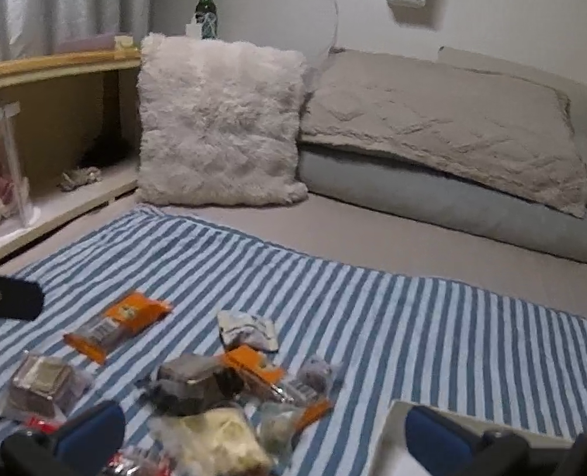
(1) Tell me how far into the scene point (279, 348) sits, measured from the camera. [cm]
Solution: 49.6
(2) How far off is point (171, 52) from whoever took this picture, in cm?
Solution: 82.3
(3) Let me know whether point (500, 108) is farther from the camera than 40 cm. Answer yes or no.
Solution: yes
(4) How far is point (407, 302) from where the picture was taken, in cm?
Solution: 59.7
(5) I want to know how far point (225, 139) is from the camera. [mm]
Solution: 853
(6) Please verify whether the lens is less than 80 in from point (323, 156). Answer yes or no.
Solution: yes
